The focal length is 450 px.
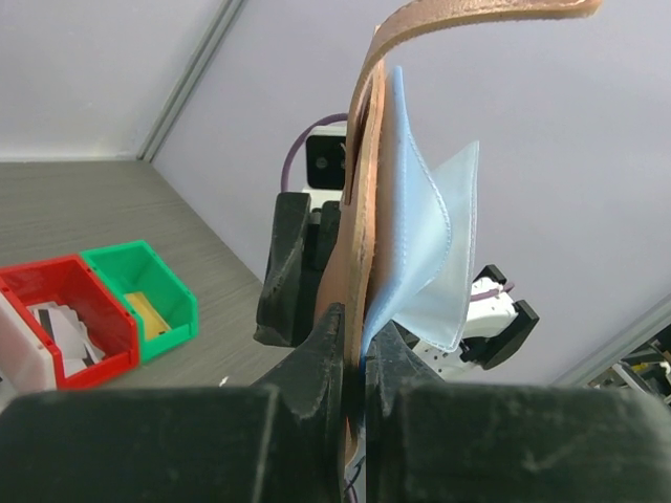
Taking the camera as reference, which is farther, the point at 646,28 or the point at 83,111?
the point at 83,111

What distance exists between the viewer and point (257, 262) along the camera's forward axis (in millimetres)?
1060

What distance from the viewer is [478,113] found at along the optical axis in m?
0.82

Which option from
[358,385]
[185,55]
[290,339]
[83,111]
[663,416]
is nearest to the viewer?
[663,416]

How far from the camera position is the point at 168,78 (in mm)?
1006

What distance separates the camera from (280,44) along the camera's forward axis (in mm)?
952

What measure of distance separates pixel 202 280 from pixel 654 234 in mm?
836

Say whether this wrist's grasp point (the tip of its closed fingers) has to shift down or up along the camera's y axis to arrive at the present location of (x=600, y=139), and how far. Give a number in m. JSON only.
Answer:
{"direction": "up", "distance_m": 0.211}

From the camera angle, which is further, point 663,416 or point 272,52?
point 272,52

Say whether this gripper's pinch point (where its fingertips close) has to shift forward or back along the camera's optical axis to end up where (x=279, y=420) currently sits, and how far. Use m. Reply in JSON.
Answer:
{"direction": "back", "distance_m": 0.111}

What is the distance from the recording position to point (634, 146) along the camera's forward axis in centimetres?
73.3

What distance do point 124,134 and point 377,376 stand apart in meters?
1.10

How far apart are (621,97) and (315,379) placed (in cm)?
85.4

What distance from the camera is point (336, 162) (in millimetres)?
327

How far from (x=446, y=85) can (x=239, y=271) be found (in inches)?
22.89

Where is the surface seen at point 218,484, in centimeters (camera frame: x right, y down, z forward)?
(-0.8, 1.5, 3.0)

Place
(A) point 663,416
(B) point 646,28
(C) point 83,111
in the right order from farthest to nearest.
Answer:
(C) point 83,111
(B) point 646,28
(A) point 663,416

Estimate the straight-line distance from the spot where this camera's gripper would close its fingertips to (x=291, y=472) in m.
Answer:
0.10

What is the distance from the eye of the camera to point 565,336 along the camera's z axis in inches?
32.58

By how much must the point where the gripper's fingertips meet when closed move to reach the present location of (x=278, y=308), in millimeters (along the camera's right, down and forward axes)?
(-33, 9, 71)

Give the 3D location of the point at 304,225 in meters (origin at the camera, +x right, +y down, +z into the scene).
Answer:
(-0.019, -0.016, 0.286)

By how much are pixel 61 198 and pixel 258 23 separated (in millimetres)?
524

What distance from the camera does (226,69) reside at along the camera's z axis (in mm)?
1013

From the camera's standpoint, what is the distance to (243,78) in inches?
39.33

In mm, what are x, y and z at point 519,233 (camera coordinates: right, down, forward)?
(345, -34, 829)

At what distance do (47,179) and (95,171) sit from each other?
11.9 centimetres
